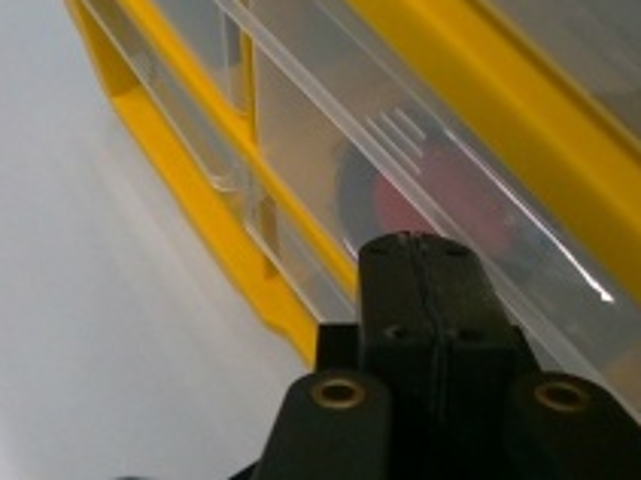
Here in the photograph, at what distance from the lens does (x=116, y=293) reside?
11.98 inches

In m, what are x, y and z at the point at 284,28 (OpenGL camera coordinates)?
(-0.008, 0.047, -0.146)

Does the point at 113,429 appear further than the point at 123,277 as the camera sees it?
No

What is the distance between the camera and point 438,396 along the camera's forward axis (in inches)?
3.05

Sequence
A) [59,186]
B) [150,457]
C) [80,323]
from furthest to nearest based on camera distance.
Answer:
[59,186]
[80,323]
[150,457]

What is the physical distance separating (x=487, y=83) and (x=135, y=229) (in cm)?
25.6

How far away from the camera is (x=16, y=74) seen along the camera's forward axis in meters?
0.359

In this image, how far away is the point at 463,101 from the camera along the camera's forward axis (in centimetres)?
9.5

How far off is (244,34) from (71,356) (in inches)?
7.33

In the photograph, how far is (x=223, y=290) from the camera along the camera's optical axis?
12.05 inches

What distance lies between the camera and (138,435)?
27.6cm

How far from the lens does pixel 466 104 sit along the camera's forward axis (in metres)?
0.095

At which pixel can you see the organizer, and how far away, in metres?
(615, 171), 0.083 metres

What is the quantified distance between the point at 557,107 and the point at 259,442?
0.222 metres

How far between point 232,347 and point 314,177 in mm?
135

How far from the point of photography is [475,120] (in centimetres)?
9.5

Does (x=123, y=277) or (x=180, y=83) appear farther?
(x=123, y=277)

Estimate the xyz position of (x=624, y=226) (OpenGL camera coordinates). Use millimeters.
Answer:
(38, 2, -82)
